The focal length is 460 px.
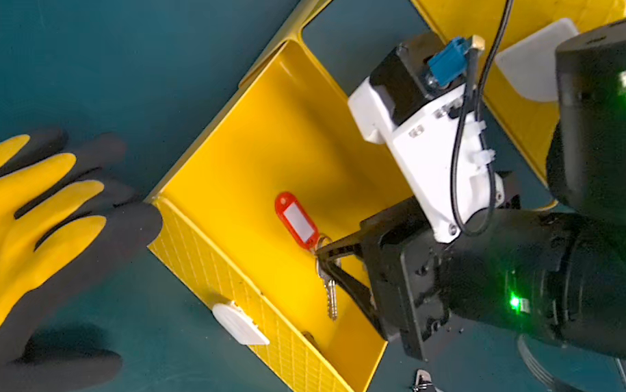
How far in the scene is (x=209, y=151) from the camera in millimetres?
329

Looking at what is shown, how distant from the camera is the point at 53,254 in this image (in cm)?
21.2

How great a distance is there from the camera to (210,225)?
31.6 cm

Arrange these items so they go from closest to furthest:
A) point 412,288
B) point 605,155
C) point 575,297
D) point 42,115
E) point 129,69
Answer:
point 605,155
point 575,297
point 412,288
point 42,115
point 129,69

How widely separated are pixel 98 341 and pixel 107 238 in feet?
0.23

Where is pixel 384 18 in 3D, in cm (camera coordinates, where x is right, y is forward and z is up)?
(3.6, 27.9, 9.3)

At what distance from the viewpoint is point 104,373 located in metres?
0.23

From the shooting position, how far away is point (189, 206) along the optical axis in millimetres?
308

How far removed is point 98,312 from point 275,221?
0.15 meters

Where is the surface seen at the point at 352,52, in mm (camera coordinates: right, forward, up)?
(21, 303, 82)

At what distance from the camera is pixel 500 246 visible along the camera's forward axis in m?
0.23

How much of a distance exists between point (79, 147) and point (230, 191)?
0.12m

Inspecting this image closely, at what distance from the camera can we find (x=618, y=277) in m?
0.18

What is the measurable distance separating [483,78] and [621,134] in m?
0.09

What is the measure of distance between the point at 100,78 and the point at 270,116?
0.14m

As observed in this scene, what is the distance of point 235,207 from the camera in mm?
333

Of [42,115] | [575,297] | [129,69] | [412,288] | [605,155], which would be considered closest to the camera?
[605,155]

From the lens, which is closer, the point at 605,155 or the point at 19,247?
the point at 605,155

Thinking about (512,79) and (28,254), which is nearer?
(28,254)

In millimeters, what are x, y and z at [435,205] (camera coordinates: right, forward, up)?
(56, 238, -5)

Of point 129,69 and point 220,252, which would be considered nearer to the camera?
point 220,252

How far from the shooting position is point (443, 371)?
0.45m

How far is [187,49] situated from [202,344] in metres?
0.20
